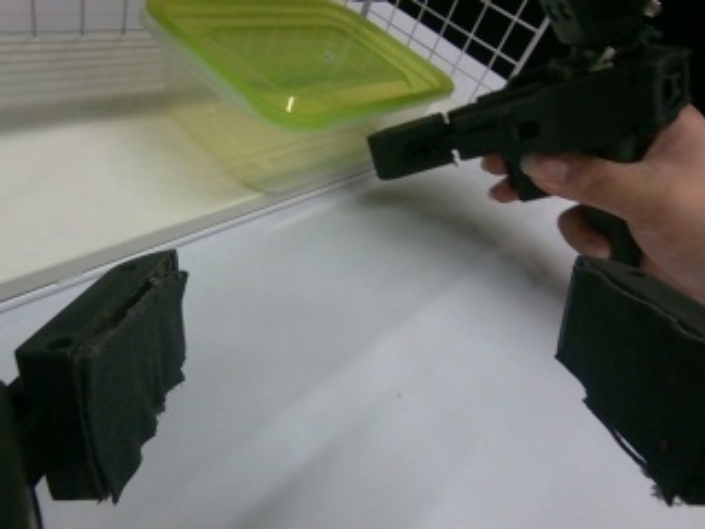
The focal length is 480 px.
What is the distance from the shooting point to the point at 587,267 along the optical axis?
9.4 cm

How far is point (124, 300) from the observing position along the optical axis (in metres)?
0.076

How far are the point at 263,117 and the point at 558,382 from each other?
18.5cm

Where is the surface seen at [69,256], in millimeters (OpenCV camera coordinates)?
(-102, -3, 166)

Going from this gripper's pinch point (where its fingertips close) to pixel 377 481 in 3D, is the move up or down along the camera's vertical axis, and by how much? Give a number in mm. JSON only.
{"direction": "down", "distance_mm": 69}

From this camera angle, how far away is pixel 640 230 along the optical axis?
0.746ft

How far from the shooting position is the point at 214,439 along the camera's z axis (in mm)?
156

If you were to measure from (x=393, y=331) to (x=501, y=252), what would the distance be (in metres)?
0.114

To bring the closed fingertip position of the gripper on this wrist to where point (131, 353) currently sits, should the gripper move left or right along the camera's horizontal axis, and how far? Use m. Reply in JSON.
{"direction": "left", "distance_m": 0.039}

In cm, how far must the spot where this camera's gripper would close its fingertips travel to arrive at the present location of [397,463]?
9.1

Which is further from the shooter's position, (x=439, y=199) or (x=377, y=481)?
(x=439, y=199)

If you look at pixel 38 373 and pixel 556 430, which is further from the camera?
pixel 556 430

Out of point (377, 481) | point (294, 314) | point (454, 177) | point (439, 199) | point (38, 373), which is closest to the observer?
point (38, 373)

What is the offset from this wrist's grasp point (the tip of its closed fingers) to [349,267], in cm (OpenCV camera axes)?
(-0.6, -0.6, 12.5)

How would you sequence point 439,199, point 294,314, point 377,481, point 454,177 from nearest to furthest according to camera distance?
point 377,481
point 294,314
point 439,199
point 454,177

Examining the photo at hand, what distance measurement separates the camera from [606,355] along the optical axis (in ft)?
0.287

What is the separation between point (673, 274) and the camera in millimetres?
237

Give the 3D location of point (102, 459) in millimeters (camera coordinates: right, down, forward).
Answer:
(-35, 28, 66)

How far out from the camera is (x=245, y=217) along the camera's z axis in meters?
0.231

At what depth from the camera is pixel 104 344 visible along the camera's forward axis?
6.5 cm

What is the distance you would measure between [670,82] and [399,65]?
0.134m

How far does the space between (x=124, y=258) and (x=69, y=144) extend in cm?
6.3

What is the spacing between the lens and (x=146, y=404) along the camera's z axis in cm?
7.9

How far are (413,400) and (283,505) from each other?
0.070 meters

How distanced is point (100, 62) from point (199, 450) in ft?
0.721

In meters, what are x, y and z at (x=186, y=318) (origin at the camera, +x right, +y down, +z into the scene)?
(-0.065, 0.021, 0.184)
